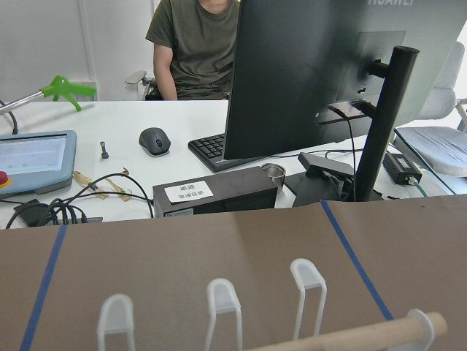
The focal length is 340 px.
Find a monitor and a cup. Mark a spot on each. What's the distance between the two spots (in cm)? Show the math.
Monitor: at (305, 51), depth ≈ 51.9 cm
Cup: at (276, 172), depth ≈ 75.0 cm
Offset across the image ≈ 18.5 cm
Depth offset = 75.0 − 51.9 = 23.1 cm
Distance = √(offset across the image² + depth offset²) = √(18.5² + 23.1²) = 29.6 cm
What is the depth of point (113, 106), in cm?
104.9
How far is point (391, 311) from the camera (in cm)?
40.3
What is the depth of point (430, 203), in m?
0.583
